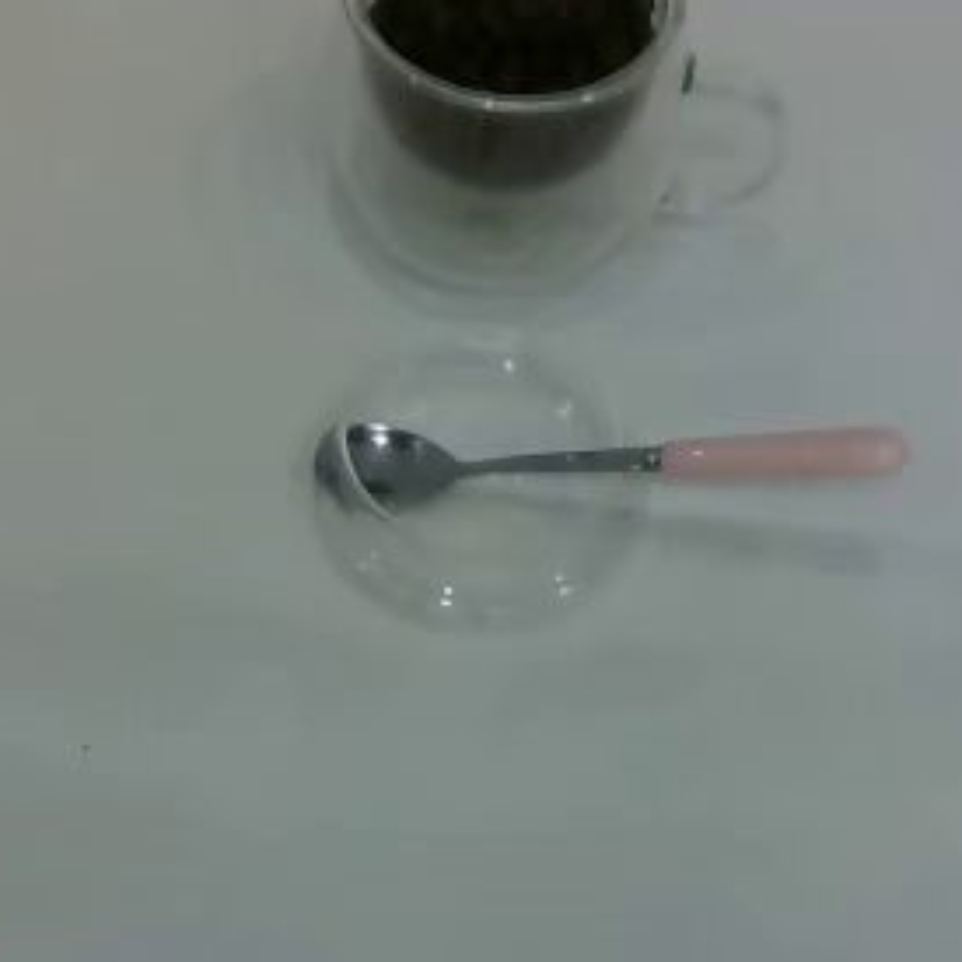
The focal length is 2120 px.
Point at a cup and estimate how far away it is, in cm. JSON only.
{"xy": [481, 187], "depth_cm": 57.3}
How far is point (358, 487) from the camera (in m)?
0.55
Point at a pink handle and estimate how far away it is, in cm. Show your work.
Pixel: (792, 456)
Endpoints: (662, 459), (907, 451)
Size in the image = sqrt((907 - 662)**2 + (459 - 451)**2) = 245 px
Physical size ~ 6.0 cm
Distance = focal length * physical size / size in the image = 2120 * 6.0 / 245 = 51.9 cm
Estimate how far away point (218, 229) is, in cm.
59.2
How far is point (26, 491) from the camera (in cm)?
54.8
